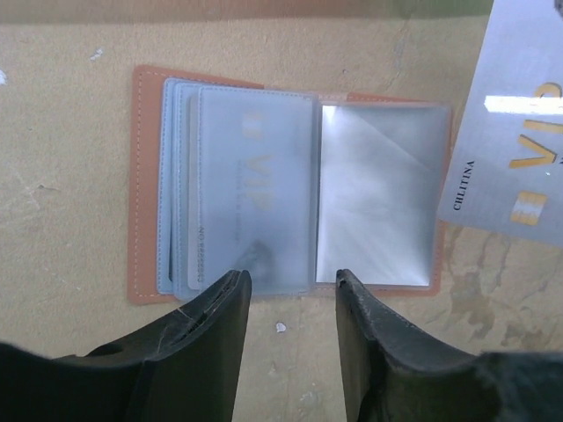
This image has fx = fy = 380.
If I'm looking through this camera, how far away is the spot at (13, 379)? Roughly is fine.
36mm
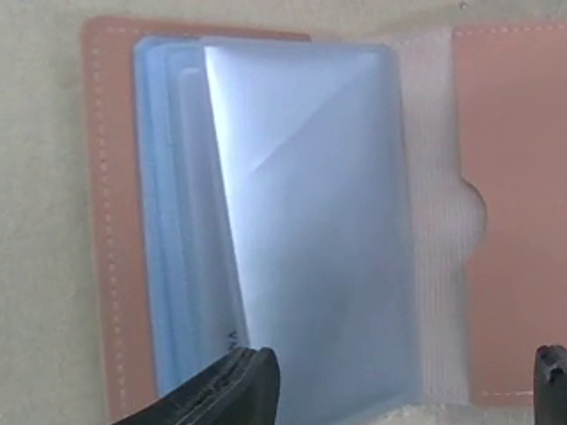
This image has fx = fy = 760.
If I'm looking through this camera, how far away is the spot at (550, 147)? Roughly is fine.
198mm
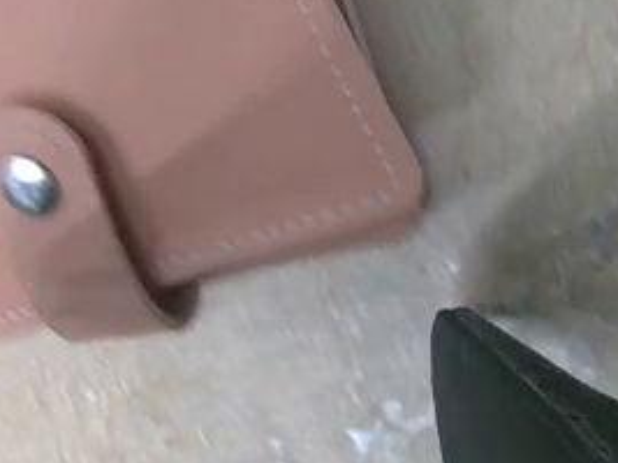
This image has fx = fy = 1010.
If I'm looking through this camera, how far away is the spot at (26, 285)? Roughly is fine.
153mm
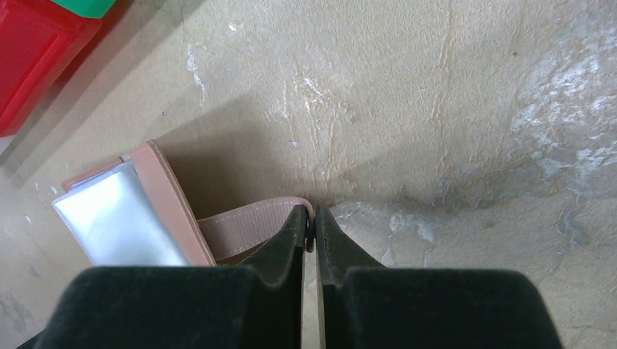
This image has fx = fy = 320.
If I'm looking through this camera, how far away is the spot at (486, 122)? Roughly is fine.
120mm
